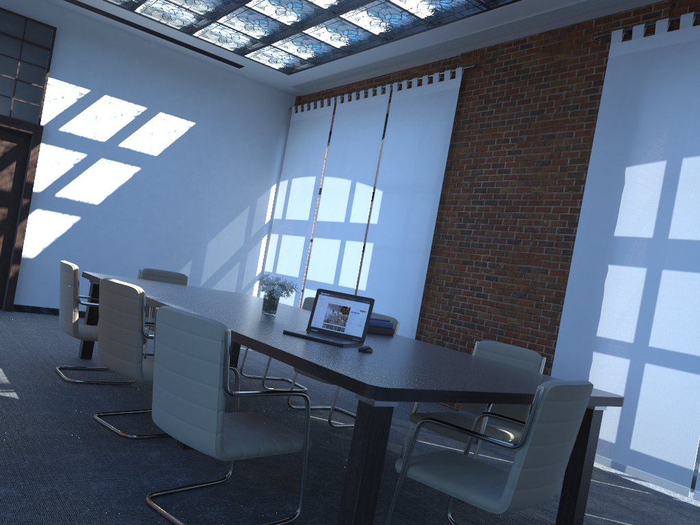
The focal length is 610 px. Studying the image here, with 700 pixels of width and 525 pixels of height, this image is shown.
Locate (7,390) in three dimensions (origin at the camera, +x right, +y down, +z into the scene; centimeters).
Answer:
(-239, 72, 422)

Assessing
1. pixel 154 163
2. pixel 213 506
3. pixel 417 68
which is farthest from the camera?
pixel 154 163

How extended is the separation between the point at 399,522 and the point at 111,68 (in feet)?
24.8

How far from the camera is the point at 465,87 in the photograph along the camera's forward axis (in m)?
6.94

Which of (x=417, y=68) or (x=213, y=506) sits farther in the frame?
(x=417, y=68)

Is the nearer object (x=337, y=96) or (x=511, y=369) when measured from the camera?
(x=511, y=369)

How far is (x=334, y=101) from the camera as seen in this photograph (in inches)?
353

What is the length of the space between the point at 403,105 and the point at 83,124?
431 centimetres

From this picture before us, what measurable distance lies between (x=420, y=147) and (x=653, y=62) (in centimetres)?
280

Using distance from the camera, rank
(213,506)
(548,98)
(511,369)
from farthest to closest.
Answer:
(548,98) → (511,369) → (213,506)

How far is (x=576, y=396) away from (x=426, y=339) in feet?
14.3

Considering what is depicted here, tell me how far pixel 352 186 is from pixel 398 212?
1.12 meters

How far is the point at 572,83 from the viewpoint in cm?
581

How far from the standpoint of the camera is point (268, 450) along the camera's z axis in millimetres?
2683

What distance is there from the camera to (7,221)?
781cm

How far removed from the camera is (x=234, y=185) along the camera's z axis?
31.4 ft

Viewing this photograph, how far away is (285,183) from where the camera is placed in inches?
385

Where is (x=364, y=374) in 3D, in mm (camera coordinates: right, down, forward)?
(56, 355, 2439)

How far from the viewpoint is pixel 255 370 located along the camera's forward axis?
6.69 m

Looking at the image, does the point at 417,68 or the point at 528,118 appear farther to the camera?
the point at 417,68

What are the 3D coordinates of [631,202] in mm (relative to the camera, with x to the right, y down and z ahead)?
(2370, -708, 5104)

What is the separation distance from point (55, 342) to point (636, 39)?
625cm

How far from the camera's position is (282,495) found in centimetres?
317
